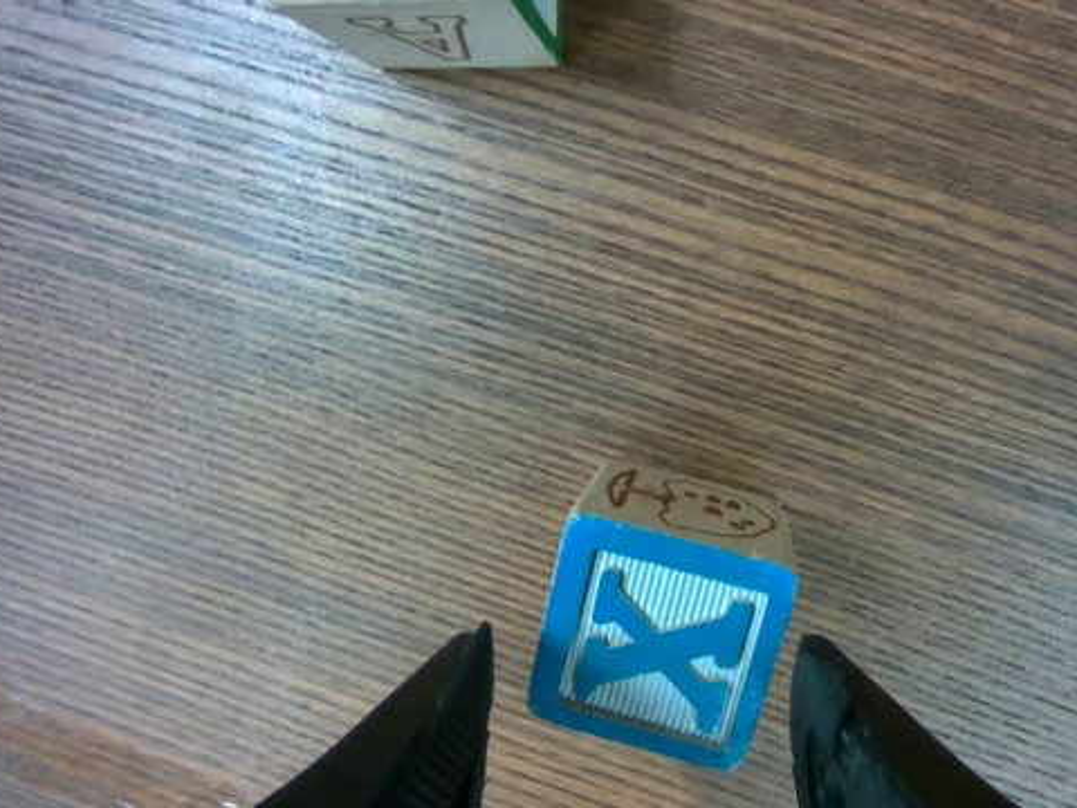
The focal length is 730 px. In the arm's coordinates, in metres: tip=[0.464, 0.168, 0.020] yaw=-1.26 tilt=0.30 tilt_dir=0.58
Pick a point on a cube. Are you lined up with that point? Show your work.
Cube: at (676, 582)
Where the gripper would land: (640, 669)
Offset right in the picture ≈ 0.005 m
Offset up in the picture ≈ 0.016 m
Picture right, in the arm's axes = (cos(yaw), sin(yaw)) = (cos(-1.26), sin(-1.26)) = (0.306, -0.952)
Picture up, in the arm's axes = (-sin(yaw), cos(yaw)) = (0.952, 0.306)
Move = offset right × picture right + offset up × picture up = 0.005 × (0.306, -0.952) + 0.016 × (0.952, 0.306) = (0.017, 0.000) m
Goal = tip + move = (0.464, 0.168) + (0.017, 0.000) = (0.481, 0.168) m
Distance to move = √(0.017² + 0.000²) = 0.017 m
Lined up (within 0.02 m)? 0.017 < 0.02, so yes
